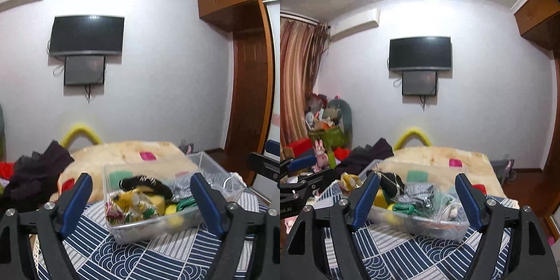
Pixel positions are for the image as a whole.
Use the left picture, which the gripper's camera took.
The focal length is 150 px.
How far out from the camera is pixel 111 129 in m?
1.606

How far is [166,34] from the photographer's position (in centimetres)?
145.2

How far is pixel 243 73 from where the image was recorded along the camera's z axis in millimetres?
1708

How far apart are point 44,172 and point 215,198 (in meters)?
0.832

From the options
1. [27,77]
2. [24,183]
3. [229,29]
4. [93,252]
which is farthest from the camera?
[229,29]

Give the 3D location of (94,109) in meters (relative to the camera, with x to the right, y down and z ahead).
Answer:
(-0.468, -0.307, 1.482)

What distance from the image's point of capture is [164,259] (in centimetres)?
20.1

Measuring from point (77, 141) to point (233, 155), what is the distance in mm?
2247

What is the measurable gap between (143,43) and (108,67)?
0.475 meters

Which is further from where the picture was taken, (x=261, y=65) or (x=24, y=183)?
(x=261, y=65)

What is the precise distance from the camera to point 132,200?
0.211 meters

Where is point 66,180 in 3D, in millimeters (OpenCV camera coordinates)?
(-326, 182, 600)

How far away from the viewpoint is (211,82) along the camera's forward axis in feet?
6.081

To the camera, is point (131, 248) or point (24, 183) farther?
point (24, 183)

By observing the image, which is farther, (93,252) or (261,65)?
(261,65)

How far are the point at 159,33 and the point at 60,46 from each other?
3.560 feet

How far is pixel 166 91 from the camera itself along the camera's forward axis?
5.506 ft

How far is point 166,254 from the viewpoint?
21.1 cm

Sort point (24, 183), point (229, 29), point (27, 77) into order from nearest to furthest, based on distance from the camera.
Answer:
point (24, 183), point (27, 77), point (229, 29)

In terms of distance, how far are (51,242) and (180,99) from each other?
1888 millimetres

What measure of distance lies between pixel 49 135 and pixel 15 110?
0.502m

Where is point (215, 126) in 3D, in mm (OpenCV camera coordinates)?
(1161, -210, 2140)

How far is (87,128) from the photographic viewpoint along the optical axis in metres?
1.503
